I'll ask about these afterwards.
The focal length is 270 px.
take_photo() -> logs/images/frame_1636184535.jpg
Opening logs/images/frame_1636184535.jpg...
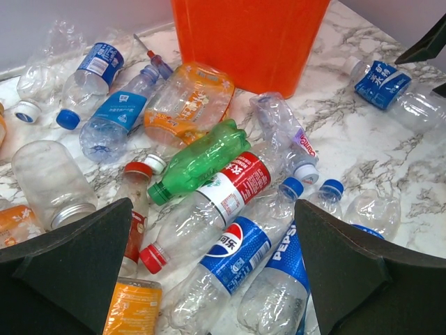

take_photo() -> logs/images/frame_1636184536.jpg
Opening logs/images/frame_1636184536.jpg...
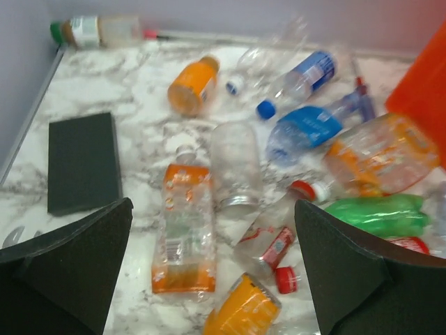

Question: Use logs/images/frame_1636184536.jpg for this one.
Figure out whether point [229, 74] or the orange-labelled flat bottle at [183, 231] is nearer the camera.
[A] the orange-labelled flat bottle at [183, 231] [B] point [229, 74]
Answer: A

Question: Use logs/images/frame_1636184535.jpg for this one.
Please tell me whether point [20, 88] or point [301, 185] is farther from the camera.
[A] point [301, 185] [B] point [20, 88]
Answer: B

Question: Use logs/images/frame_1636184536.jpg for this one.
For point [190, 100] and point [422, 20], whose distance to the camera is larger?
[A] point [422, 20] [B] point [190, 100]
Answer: A

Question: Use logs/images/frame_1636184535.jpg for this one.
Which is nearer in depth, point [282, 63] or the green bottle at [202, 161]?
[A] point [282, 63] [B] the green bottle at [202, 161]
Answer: B

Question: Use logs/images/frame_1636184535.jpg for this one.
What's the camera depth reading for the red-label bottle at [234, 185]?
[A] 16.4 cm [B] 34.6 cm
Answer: B

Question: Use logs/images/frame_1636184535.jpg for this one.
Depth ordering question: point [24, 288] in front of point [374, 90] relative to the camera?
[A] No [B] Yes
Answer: B

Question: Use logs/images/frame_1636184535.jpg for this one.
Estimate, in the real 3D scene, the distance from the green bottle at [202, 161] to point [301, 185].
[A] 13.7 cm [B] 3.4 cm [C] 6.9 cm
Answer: A

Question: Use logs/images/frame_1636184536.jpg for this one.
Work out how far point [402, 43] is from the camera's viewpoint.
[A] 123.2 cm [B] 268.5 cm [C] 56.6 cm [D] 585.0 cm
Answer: C

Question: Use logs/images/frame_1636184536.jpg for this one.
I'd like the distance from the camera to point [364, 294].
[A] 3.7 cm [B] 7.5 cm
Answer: B

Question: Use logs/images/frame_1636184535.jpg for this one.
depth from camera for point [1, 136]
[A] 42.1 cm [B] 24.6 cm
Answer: A

